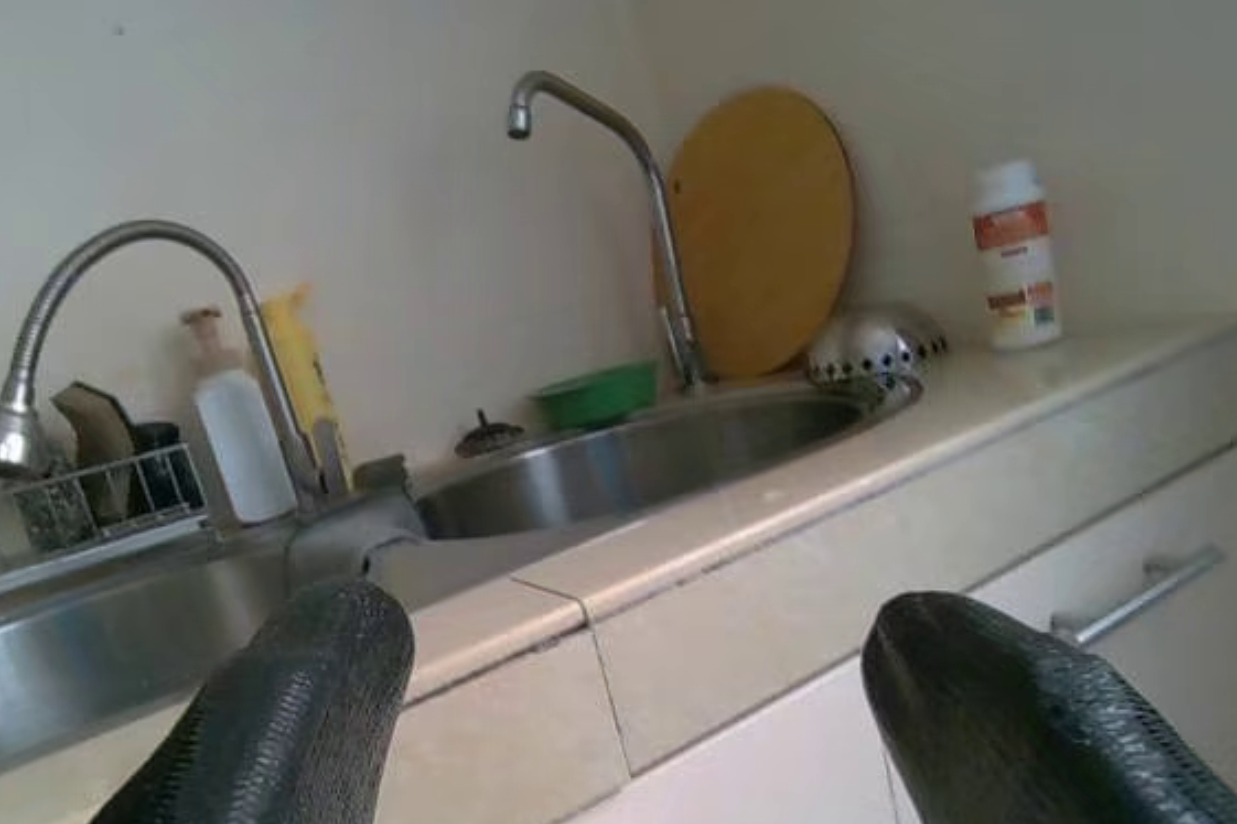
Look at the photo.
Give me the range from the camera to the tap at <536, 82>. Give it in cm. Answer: 79.6 centimeters
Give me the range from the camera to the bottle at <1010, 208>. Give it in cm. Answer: 66.4 centimeters
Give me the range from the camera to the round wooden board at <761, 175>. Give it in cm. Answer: 90.3 centimeters
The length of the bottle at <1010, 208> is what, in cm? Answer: 13.7 centimeters
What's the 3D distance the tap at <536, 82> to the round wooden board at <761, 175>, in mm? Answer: 250 millimeters
